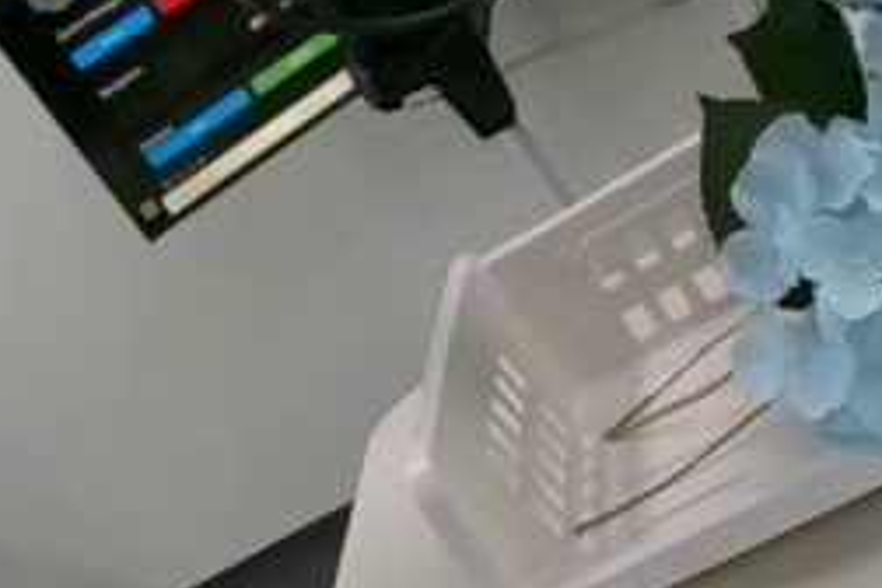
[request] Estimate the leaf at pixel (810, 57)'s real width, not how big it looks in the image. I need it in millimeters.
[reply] Just about 44 mm.
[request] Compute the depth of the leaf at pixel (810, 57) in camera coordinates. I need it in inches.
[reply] That's 23.1 in.
